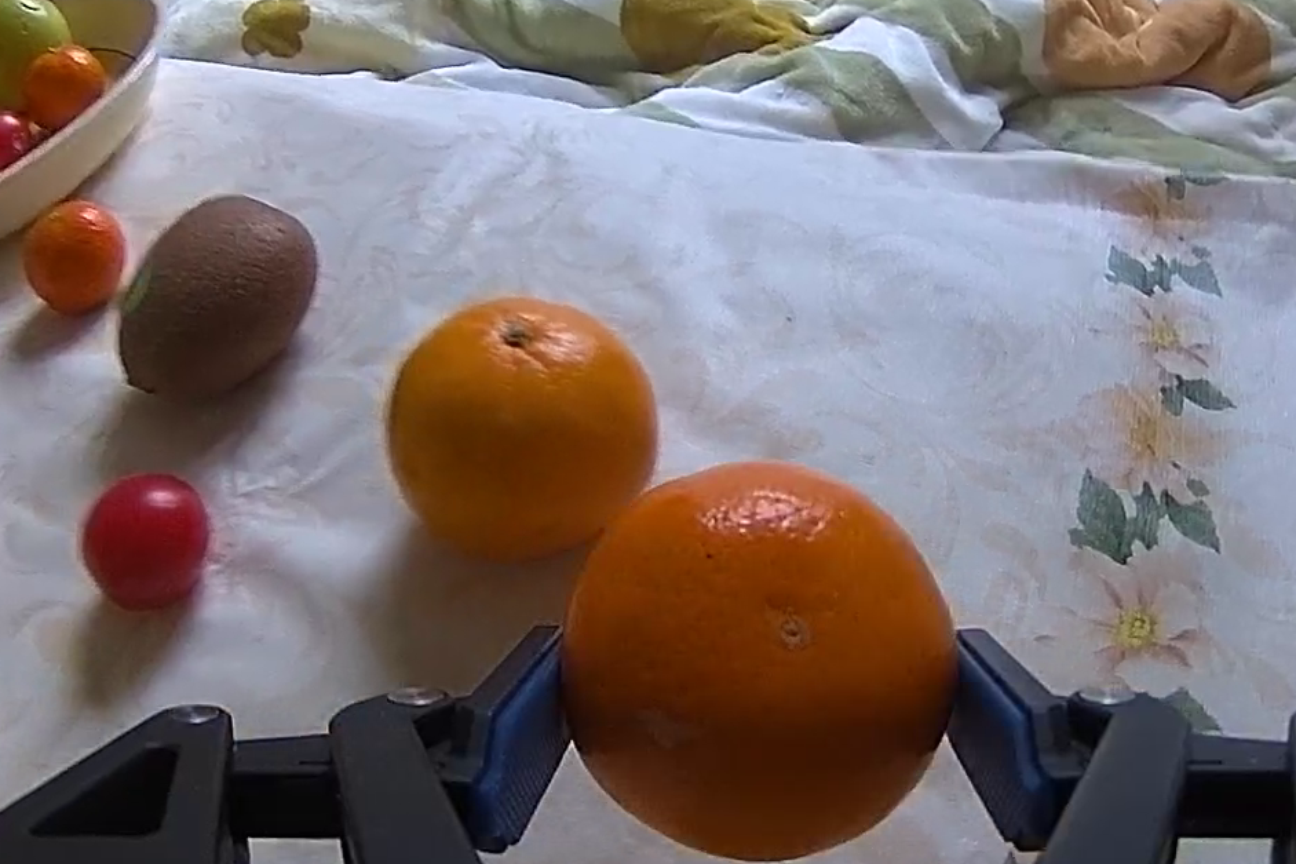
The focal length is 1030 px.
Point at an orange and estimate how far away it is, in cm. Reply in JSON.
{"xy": [758, 637], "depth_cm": 11.6}
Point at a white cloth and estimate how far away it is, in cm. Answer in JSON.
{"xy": [912, 325], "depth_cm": 27.0}
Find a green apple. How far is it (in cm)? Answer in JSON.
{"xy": [8, 26], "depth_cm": 32.3}
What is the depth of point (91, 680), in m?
0.190
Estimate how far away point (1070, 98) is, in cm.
71.1
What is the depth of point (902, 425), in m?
0.247
